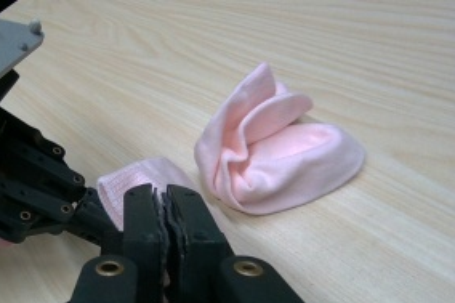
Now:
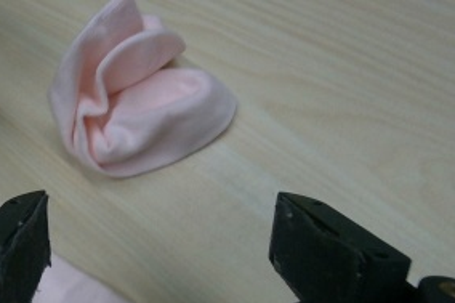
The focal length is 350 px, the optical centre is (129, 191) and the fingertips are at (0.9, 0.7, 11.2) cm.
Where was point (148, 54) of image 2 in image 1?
[282, 112]
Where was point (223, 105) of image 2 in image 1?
[352, 153]
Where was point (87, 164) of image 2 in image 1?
[228, 202]
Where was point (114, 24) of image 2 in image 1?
[253, 90]
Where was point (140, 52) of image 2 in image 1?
[276, 110]
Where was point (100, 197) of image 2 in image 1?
[238, 231]
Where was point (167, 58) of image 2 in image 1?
[296, 116]
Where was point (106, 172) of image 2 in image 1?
[245, 209]
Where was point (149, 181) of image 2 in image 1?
[284, 219]
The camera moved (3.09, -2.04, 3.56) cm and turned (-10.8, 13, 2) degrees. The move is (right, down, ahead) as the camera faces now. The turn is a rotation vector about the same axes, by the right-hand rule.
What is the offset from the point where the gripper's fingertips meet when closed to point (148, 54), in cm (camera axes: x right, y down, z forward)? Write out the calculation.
Match in image 1: (282, 112)
Lens distortion: small
Corrected for the turn = (282, 112) rotated by (10.8, -13, -2) degrees = (197, 43)
Disparity in x = 197 − 148 = 49 px
Pixels from centre = 197 − 129 = 68 px
Depth = (focal length × move right − pixels from centre × move ahead) ÷ disparity = (350 × 3.09 − 68 × 3.56) ÷ 49 = (1081.5 − 242.08) ÷ 49 = 839.42 ÷ 49 = 17.1 cm
Right of the camera = (x − centre x) × depth ÷ focal length = (148 − 129) × 17.1 ÷ 350 = 0.9 cm
Down from the camera = (y − centre y) × depth ÷ focal length = (54 − 191) × 17.1 ÷ 350 = -6.7 cm
Offset = (right, down, depth) − fingertips = (0.9, -6.7, 17.1) − (0.9, 0.7, 11.2) = (0.0, -7.4, 5.9) cm
Between the fingers? no
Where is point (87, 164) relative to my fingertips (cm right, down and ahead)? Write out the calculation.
Match in image 1: (228, 202)
Lens distortion: small
Corrected for the turn = (228, 202) rotated by (10.8, -13, -2) degrees = (146, 134)
Disparity in x = 146 − 87 = 59 px
Pixels from centre = 146 − 129 = 17 px
Depth = (focal length × move right − pixels from centre × move ahead) ÷ disparity = (350 × 3.09 − 17 × 3.56) ÷ 59 = (1081.5 − 60.52) ÷ 59 = 1020.98 ÷ 59 = 17.3 cm
Right of the camera = (x − centre x) × depth ÷ focal length = (87 − 129) × 17.3 ÷ 350 = -2.1 cm
Down from the camera = (y − centre y) × depth ÷ focal length = (164 − 191) × 17.3 ÷ 350 = -1.3 cm
Offset = (right, down, depth) − fingertips = (-2.1, -1.3, 17.3) − (0.9, 0.7, 11.2) = (-3.0, -2.0, 6.1) cm
Between the fingers? no
